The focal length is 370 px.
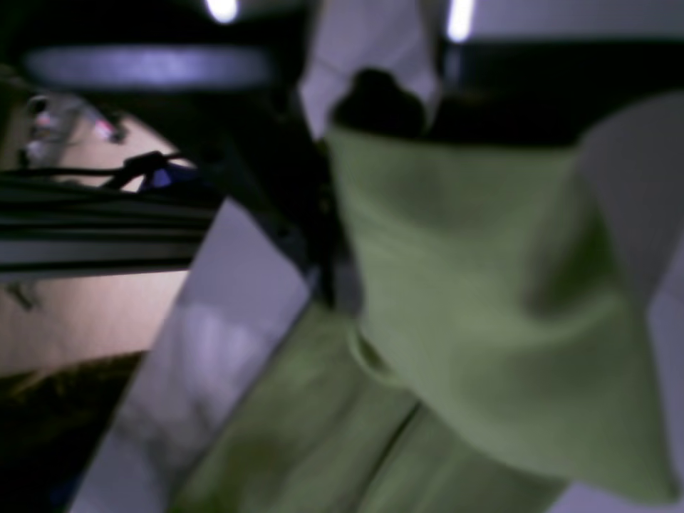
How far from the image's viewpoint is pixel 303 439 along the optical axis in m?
0.255

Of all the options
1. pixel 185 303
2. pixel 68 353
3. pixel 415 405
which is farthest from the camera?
pixel 68 353

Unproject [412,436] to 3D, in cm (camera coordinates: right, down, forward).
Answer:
(4.2, 10.8, 22.1)

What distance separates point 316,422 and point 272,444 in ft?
0.133

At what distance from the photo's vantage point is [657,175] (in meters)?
0.157

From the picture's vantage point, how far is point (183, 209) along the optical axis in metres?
0.421

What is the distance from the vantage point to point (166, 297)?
1.314m

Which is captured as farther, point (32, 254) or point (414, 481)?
point (32, 254)

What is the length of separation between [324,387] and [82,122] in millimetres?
1935

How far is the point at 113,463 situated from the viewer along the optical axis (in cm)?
35.3

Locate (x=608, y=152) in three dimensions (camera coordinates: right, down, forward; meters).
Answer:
(0.122, -0.048, 0.166)

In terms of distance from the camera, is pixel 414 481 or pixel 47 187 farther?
pixel 47 187

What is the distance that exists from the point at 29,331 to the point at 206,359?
73.53 inches

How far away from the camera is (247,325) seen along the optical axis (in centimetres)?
27.9

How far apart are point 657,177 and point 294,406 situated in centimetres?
24.0

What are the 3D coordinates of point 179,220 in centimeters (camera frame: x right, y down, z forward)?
(-17.2, -3.8, 40.9)

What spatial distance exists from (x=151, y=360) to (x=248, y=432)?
113mm

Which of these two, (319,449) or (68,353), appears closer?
(319,449)

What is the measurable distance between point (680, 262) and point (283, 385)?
0.753 feet

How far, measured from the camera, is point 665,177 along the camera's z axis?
0.511 feet

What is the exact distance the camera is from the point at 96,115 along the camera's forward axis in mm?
1640

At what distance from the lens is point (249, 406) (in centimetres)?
27.4

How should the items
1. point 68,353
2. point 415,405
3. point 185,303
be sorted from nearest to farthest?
point 415,405 < point 185,303 < point 68,353
